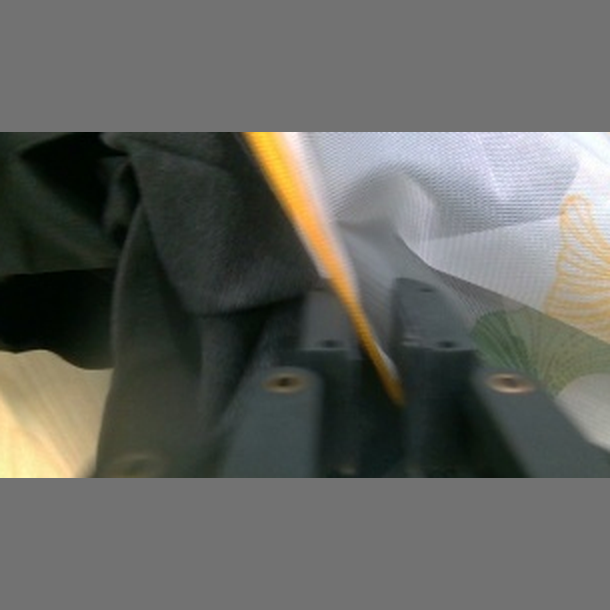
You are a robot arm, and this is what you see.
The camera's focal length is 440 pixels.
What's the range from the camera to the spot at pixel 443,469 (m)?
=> 0.076
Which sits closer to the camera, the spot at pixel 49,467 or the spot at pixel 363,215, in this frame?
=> spot at pixel 363,215
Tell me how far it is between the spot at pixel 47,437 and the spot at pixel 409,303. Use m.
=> 0.215
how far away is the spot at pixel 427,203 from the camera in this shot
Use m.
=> 0.120
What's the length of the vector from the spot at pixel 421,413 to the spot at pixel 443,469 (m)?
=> 0.011
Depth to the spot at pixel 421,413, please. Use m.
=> 0.075
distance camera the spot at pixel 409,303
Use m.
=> 0.088
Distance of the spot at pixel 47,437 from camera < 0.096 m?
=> No.
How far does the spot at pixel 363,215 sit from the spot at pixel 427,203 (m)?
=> 0.020
